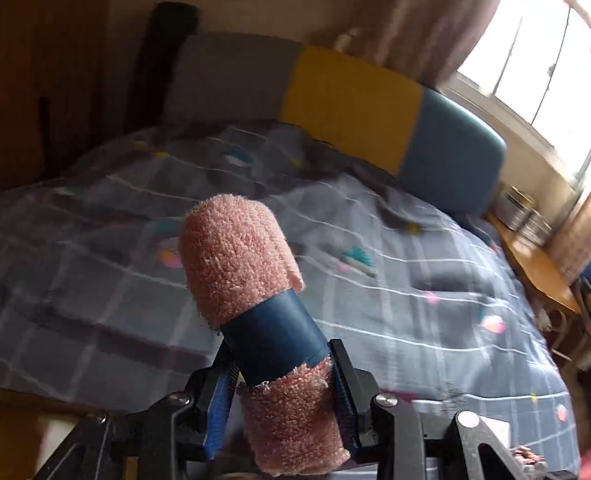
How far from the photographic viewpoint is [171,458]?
4.5 cm

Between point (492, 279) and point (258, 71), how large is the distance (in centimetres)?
83.6

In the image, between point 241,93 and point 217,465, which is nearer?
point 217,465

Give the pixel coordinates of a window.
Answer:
(564,64)

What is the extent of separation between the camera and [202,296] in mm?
99

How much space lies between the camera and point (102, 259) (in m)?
0.342

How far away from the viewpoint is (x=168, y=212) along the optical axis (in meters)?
0.453

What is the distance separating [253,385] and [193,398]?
0.084ft

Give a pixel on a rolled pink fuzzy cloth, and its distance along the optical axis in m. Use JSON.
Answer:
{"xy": [237, 257], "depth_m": 0.101}

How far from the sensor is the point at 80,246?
32.8 centimetres

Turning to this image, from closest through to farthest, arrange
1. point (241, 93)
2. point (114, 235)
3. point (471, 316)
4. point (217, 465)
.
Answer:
1. point (217, 465)
2. point (114, 235)
3. point (471, 316)
4. point (241, 93)

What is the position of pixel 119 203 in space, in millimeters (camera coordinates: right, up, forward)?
(-317, 74, 438)

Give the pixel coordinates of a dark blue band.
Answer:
[271, 338]

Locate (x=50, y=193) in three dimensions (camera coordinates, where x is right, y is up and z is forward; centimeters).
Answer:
(-49.1, 11.3, 40.7)

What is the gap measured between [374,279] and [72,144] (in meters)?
1.237

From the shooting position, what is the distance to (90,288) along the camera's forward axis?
314 mm

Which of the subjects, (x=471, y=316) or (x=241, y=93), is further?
(x=241, y=93)

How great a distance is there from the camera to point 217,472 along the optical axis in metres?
0.204

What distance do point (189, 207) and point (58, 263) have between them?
0.812 feet

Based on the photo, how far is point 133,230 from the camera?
373 mm
